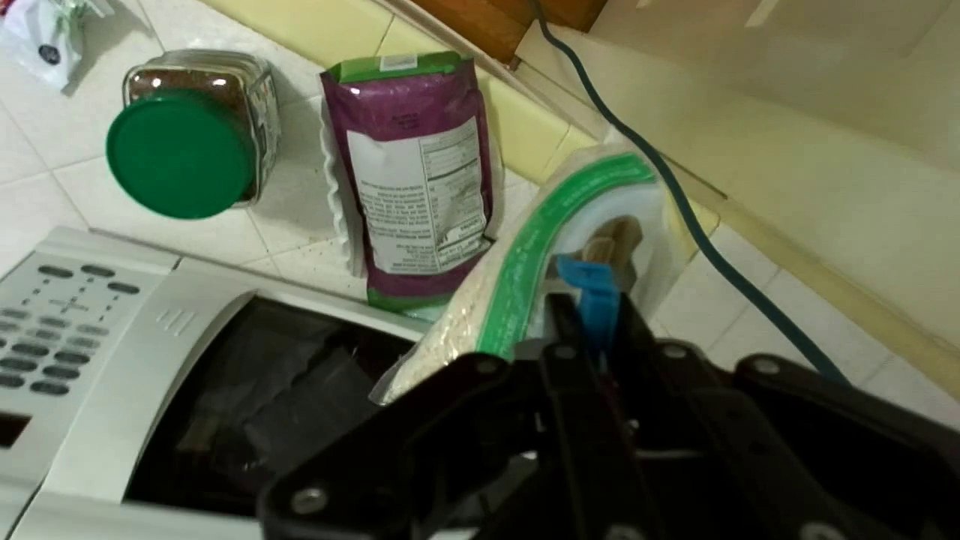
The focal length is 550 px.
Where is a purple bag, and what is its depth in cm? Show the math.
Pixel: (412, 188)
Edge pixels: (337, 196), (502, 166)
Apparent size = sqrt((502 - 337)^2 + (196 - 166)^2) = 168 px
Real size ≈ 12.5 cm
Depth = focal length * real size / apparent size = 550 * 12.5 / 168 = 40.9 cm
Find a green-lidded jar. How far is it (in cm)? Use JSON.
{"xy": [180, 154], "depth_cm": 28.2}
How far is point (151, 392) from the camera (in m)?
0.274
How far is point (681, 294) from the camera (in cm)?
51.6
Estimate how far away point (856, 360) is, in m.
0.428
